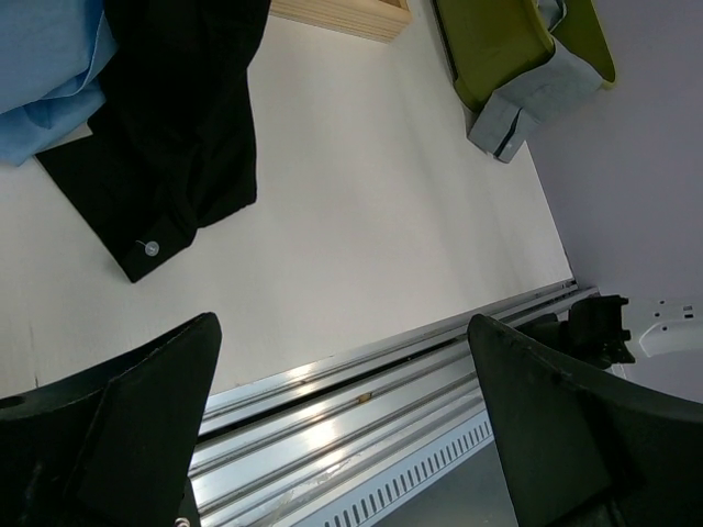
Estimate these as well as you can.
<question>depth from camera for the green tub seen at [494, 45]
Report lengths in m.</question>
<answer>0.651</answer>
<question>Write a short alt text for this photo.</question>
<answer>A robot gripper's view of a white tabletop with folds of clothing, a green container and a metal rail along the edge.</answer>
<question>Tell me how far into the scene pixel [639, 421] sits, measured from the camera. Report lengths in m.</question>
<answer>0.064</answer>
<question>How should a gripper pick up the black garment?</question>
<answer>Pinch a fold of the fabric gently and lift slowly.</answer>
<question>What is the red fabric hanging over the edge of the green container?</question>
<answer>The fabric there is grey, not red; it looks like part of a garment.</answer>
